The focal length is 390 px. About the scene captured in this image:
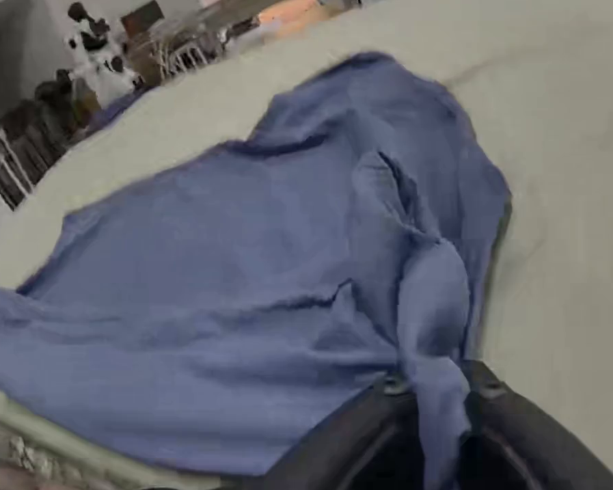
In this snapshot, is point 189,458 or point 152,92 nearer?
point 189,458

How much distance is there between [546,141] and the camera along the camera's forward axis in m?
0.231

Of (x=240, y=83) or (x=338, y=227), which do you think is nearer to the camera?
(x=338, y=227)

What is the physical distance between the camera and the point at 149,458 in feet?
0.702

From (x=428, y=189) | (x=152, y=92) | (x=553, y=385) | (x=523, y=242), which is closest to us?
(x=553, y=385)

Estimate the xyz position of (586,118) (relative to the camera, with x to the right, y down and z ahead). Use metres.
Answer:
(0.206, -0.094, 0.226)

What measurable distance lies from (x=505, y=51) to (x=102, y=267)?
1.680 ft

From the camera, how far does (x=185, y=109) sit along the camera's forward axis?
31.52 inches

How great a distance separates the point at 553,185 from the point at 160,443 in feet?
0.951

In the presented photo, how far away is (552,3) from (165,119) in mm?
797

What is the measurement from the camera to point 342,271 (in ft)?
0.747

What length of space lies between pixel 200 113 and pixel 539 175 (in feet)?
2.094

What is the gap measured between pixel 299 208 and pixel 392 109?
120 mm

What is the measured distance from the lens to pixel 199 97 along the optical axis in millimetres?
837

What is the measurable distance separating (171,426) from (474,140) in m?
0.271

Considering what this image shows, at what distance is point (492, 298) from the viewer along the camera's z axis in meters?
0.177

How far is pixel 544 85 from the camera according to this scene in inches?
11.08

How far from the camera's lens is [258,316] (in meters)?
0.239

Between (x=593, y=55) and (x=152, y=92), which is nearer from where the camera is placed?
(x=593, y=55)

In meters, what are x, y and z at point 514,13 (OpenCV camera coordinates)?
(0.293, -0.353, 0.452)

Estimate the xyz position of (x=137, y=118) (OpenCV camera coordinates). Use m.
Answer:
(-0.491, -0.324, 1.013)

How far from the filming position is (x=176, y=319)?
26.9 cm

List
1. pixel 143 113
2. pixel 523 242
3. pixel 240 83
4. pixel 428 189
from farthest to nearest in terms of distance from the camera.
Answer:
pixel 143 113 → pixel 240 83 → pixel 428 189 → pixel 523 242
